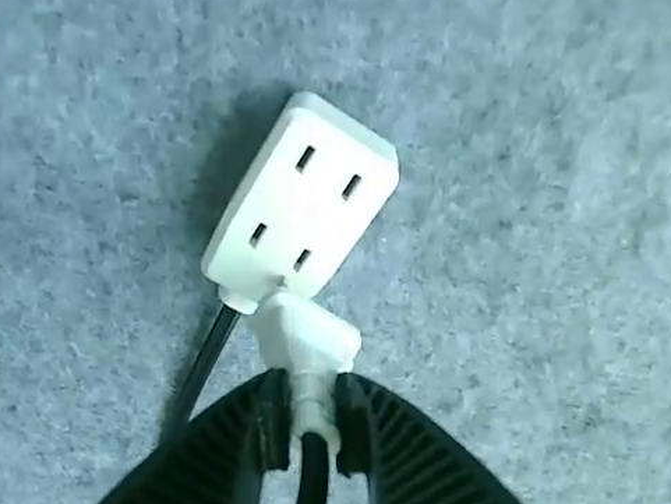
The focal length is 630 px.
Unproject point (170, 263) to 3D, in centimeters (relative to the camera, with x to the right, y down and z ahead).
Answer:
(-4.3, 0.3, 16.6)

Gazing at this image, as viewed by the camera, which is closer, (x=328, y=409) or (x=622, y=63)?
(x=328, y=409)

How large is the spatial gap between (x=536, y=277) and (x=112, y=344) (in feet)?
0.384

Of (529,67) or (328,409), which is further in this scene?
(529,67)

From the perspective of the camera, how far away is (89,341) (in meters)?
0.177

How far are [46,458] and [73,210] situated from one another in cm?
8.4

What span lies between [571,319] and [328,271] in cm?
7.0

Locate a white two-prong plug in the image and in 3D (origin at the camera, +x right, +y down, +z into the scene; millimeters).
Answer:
(304, 338), at (-6, 18, 131)

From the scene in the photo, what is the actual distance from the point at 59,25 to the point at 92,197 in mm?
40

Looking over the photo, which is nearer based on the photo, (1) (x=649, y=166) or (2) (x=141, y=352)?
(1) (x=649, y=166)

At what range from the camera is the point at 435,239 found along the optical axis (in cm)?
16.0

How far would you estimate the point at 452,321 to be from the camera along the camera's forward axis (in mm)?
170

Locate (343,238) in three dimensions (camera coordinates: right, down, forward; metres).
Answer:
(0.002, -0.003, 0.143)

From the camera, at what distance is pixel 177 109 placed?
150 millimetres

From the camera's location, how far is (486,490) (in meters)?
0.089

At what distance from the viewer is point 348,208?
0.140 meters

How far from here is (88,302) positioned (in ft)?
0.565

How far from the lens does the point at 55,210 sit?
16.1 centimetres

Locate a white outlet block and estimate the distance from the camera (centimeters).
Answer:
(303, 197), 14.0 centimeters
